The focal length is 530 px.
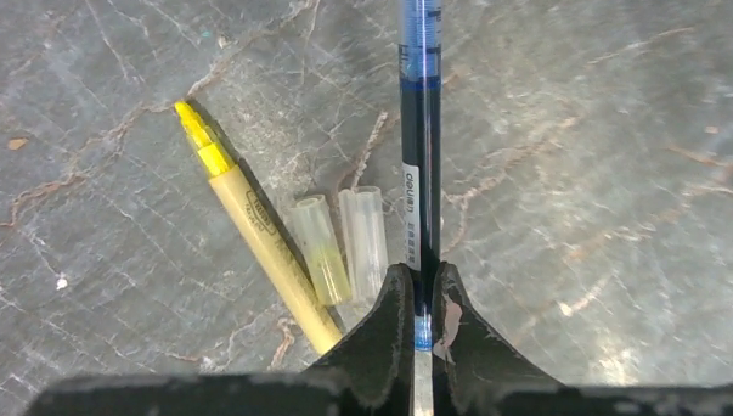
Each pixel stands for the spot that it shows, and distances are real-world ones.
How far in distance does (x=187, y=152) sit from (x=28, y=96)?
0.051 m

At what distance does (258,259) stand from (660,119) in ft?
0.501

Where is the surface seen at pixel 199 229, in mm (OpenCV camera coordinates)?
(-58, 8, 195)

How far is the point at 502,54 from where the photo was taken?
17.3 cm

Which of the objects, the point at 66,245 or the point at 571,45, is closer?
the point at 571,45

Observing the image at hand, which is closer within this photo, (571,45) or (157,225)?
(571,45)

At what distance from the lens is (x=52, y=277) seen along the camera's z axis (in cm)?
20.1

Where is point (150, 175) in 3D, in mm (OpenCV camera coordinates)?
(-73, -11, 189)

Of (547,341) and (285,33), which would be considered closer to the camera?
(285,33)

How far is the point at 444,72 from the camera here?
0.576 ft

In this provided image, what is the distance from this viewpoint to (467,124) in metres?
0.181

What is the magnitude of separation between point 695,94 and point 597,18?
47 mm

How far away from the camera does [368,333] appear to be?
0.313ft

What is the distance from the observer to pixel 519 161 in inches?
7.27

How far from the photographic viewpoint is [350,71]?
177mm

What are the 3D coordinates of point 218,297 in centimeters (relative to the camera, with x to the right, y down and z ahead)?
(-5.4, 3.3, 20.3)

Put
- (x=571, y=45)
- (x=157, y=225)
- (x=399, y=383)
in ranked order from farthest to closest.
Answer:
(x=157, y=225), (x=571, y=45), (x=399, y=383)

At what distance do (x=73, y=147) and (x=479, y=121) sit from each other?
13.6cm

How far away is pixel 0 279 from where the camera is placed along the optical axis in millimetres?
201

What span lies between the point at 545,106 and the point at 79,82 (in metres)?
0.153

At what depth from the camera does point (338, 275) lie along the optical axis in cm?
19.3

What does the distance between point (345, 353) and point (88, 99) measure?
0.140 meters

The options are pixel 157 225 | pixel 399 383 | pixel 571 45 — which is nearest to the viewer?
pixel 399 383
